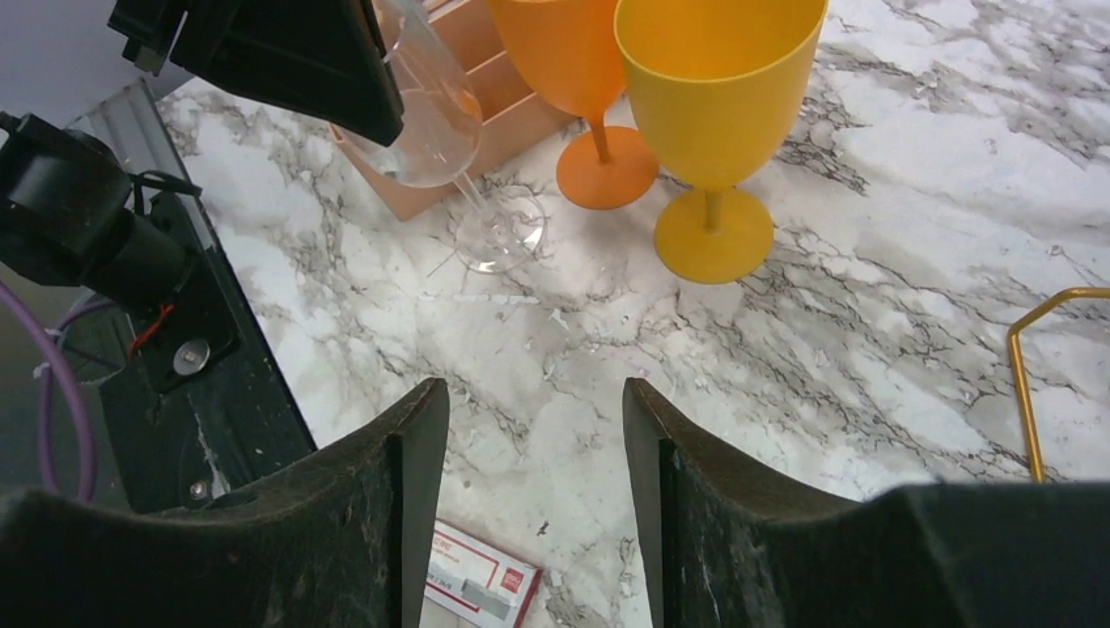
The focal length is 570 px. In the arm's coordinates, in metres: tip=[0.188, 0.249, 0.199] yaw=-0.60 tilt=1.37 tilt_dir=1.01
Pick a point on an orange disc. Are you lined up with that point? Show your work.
Orange disc: pixel (598, 186)
Spot straight below the gripper: (621, 509)
Offset right in the image ≈ -0.002 m
Offset up in the image ≈ 0.218 m
Image right, in the arm's axes = (cos(yaw), sin(yaw)) = (cos(-0.60), sin(-0.60)) = (0.825, -0.565)
Image up, in the arm's axes = (-sin(yaw), cos(yaw)) = (0.565, 0.825)
Move = offset right · image right + offset up · image up = -0.002 · (0.825, -0.565) + 0.218 · (0.565, 0.825) = (0.122, 0.181) m
Goal = tip + move = (0.188, 0.249) + (0.122, 0.181) = (0.310, 0.430) m
Length of the move = √(0.122² + 0.181²) = 0.218 m
Lined up (within 0.02 m)? 0.218 ≥ 0.02, so no
